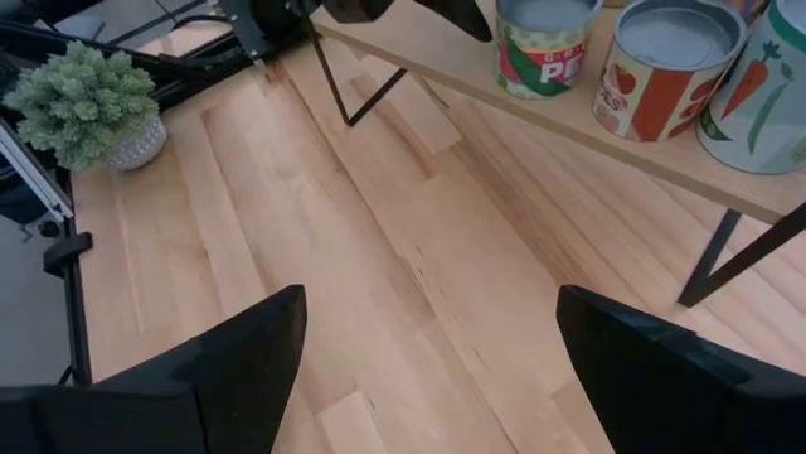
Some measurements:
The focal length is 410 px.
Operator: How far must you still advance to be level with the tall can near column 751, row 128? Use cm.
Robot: Approximately 13.4 cm
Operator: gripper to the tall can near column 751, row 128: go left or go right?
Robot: Right
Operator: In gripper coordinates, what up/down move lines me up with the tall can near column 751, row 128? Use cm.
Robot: Up: 2.9 cm
